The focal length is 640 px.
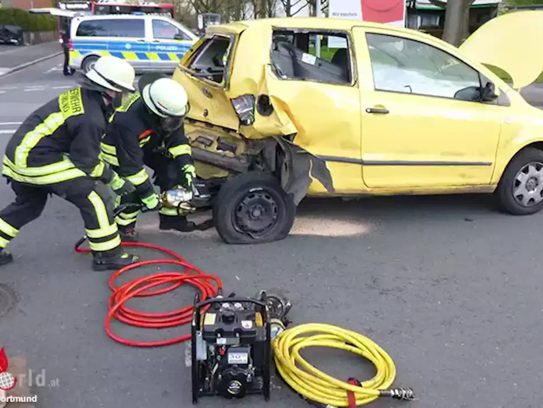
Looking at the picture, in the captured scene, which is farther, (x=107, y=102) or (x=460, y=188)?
(x=460, y=188)

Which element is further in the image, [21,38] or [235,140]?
[21,38]

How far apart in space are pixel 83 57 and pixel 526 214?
14.9 m

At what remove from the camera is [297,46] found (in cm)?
569

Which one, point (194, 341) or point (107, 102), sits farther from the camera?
point (107, 102)

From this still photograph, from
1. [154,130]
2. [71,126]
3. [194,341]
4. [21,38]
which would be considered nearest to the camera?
[194,341]

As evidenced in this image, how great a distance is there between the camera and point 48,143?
14.7 feet

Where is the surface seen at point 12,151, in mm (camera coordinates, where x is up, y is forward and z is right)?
(366, 4469, -1794)

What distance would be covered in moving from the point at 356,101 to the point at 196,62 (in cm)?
163

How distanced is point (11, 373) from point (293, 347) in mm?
1431

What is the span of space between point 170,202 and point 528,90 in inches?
577

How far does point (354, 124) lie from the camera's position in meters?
5.37

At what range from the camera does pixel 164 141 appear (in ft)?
17.5

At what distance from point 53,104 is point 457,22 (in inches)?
593

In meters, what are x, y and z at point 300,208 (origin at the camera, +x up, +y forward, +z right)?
(-0.04, 6.49, 0.30)

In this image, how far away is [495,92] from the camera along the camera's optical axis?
569 centimetres

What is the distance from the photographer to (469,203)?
6.70 metres

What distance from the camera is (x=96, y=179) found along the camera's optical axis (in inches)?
185

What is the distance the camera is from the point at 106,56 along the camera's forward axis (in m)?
4.73

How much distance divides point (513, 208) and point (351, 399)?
3.78 m

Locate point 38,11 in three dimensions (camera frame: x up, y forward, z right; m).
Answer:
(13.05, 43.85, -15.81)

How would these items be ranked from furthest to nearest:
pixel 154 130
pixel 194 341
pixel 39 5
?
pixel 39 5 > pixel 154 130 > pixel 194 341

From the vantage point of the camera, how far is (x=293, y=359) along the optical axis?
11.1 ft
